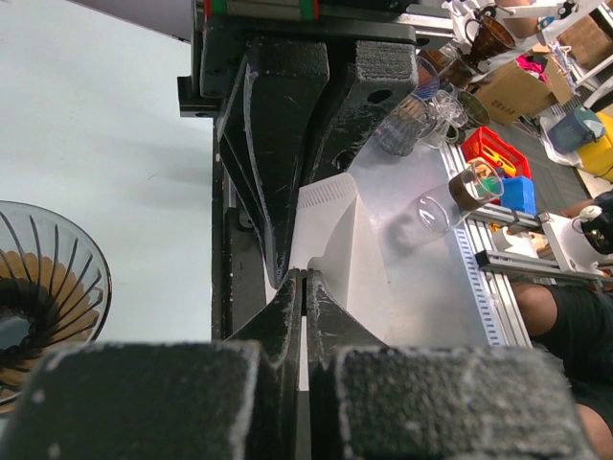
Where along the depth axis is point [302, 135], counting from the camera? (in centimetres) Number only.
12.7
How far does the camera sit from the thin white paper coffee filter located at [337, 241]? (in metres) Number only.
0.153
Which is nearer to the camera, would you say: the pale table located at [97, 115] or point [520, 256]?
pale table located at [97, 115]
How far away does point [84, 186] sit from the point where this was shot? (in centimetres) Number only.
43.5
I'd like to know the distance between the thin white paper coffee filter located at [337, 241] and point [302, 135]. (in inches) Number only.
1.8
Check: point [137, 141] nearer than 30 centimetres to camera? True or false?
false
